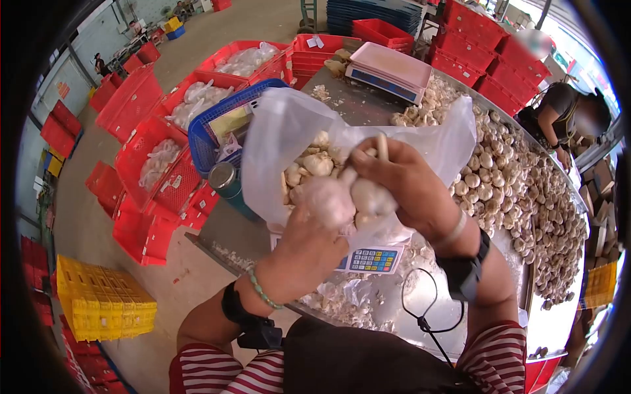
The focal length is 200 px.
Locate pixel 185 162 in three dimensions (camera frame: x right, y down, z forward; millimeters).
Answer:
(-688, -182, 825)

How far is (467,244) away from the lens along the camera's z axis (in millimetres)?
169

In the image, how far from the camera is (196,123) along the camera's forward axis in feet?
1.61

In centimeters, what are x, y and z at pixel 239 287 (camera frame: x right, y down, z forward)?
(-10.2, 10.9, 21.5)

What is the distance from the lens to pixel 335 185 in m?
0.19

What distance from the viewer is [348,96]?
75.5cm

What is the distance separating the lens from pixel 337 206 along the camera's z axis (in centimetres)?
18.5

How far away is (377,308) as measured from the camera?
1.618ft

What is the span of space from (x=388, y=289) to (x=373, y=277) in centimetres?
5.7

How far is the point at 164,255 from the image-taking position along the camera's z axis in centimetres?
125.6

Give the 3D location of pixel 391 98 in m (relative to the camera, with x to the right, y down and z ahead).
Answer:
(0.295, -0.429, 0.751)

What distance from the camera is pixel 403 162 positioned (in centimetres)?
18.5

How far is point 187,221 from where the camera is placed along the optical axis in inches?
38.55
